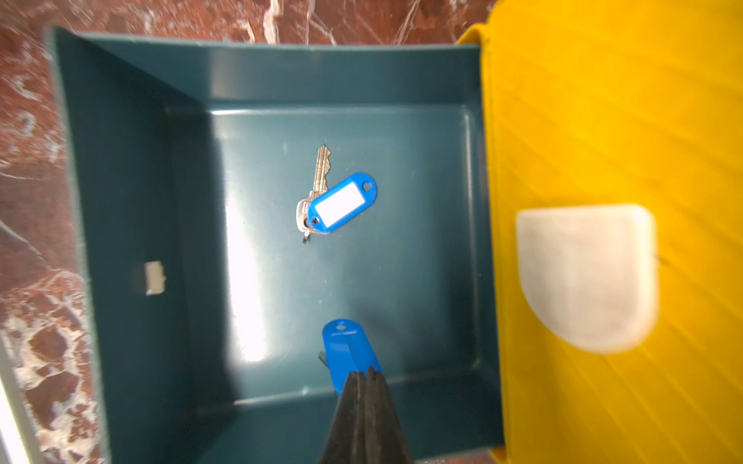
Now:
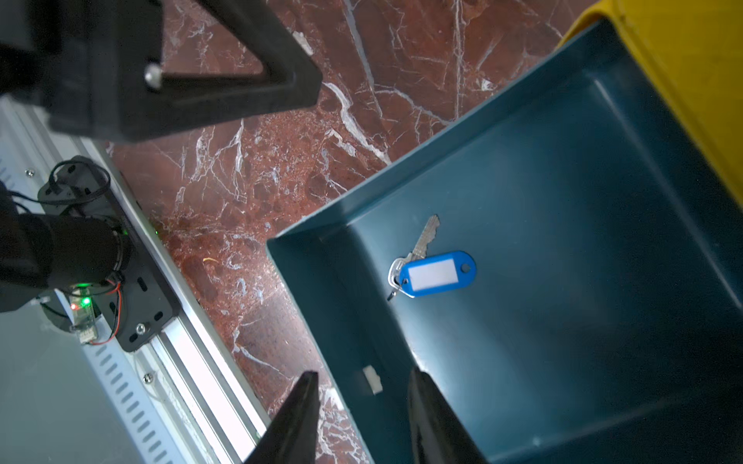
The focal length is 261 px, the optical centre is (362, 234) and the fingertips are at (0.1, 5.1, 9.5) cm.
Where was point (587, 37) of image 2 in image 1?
[470, 57]
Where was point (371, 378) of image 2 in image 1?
[152, 275]
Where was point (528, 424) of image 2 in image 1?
[305, 374]
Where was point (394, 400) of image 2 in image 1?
[177, 316]
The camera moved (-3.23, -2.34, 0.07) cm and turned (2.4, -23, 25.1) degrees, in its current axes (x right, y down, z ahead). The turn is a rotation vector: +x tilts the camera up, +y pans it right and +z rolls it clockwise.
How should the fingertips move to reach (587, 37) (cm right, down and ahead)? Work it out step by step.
Match in image 1: (470, 57)
Lens distortion: small
Without the rotation = (470, 57) rotated by (-2.4, 23, -25.1) degrees = (501, -21)
Disparity in x = 501 - 587 = -86 px
Pixels from centre = 501 - 362 = 139 px
Depth = (focal length * move right - pixels from centre * move ahead) / disparity = (261 * (-3.23) - 139 * 0.07) / (-86) = (-843.03 - 9.73) / (-86) = -852.76 / (-86) = 9.9 cm
Right of the camera ≈ 8.6 cm
Down from the camera ≈ -7.0 cm
From the fingertips = (right, down, depth) - fingertips = (8.6, -7.0, 9.9) - (0.1, 5.1, 9.5) = (8.5, -12.1, 0.4) cm
Between the fingers? no
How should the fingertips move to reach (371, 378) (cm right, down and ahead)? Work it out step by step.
Match in image 1: (152, 275)
Lens distortion: small
Without the rotation = (152, 275) rotated by (-2.4, 23, -25.1) degrees = (315, 329)
Disparity in x = 315 - 371 = -56 px
Pixels from centre = 315 - 362 = -47 px
Depth = (focal length * move right - pixels from centre * move ahead) / disparity = (261 * (-3.23) - (-47) * 0.07) / (-56) = (-843.03 - (-3.29)) / (-56) = -839.74 / (-56) = 15.0 cm
Right of the camera ≈ 0.5 cm
Down from the camera ≈ 7.7 cm
From the fingertips = (right, down, depth) - fingertips = (0.5, 7.7, 15.0) - (0.1, 5.1, 9.5) = (0.4, 2.6, 5.5) cm
Between the fingers? no
